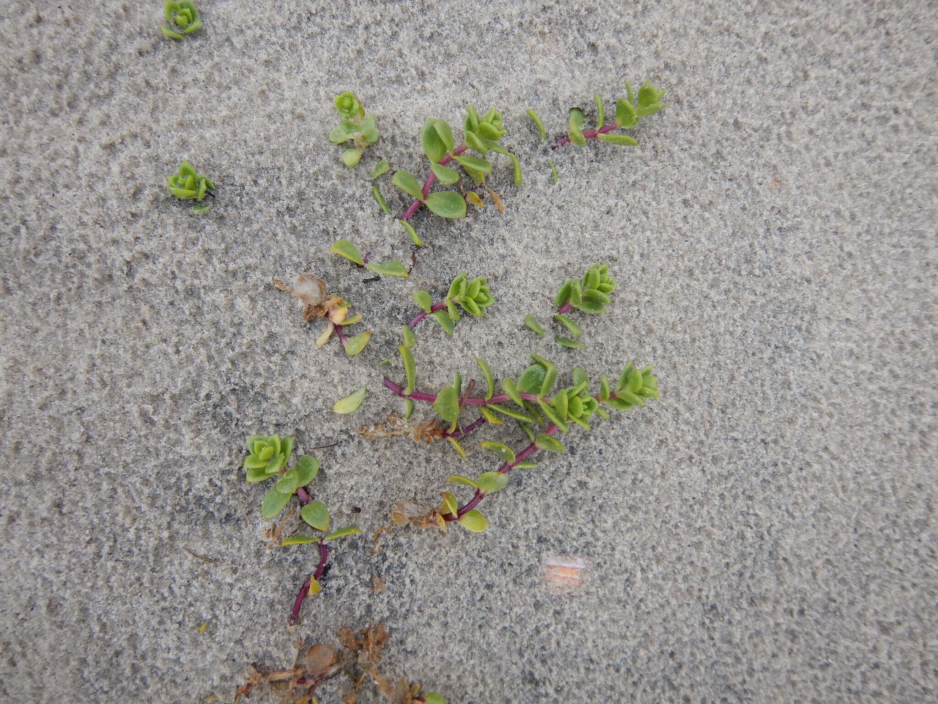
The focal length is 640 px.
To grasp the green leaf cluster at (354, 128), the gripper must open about 13 millimetres.
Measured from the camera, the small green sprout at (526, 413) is 174 millimetres away.
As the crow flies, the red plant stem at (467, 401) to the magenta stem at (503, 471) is 21 millimetres.
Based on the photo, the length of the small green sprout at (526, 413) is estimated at 54 millimetres.
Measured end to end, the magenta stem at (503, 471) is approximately 39 millimetres.
